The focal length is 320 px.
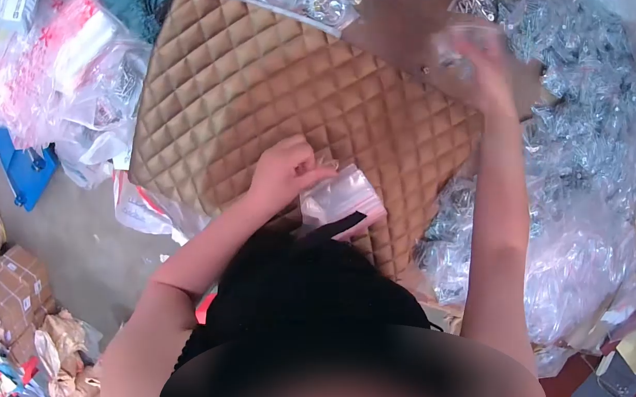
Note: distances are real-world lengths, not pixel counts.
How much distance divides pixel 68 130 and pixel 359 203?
601 mm

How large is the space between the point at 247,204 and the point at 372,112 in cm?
29.3

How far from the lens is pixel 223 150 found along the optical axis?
23.10 inches

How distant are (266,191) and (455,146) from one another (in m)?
0.388

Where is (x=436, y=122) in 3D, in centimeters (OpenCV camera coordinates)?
(22.9, -14.4, 57.1)

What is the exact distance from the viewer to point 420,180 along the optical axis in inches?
24.19

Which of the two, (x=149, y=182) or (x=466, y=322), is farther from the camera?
(x=149, y=182)

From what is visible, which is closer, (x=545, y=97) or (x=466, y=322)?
(x=466, y=322)

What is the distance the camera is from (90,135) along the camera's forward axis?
49.8 centimetres

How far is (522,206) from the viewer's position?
1.199 ft

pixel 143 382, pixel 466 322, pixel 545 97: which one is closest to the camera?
pixel 143 382

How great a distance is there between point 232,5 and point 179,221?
58.7 centimetres

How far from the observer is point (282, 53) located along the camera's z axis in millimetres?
511

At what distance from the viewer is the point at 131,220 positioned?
0.901 meters

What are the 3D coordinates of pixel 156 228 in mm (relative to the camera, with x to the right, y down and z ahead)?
(-497, 96, 894)

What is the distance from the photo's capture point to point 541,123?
545mm

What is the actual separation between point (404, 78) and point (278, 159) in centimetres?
29.1

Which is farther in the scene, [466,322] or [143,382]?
[466,322]

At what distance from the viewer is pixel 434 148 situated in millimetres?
590

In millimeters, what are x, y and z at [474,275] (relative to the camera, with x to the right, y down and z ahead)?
(213, 107, 388)

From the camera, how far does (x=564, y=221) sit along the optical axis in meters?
0.529

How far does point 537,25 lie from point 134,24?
732mm

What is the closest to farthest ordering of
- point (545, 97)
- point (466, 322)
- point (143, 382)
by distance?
point (143, 382)
point (466, 322)
point (545, 97)
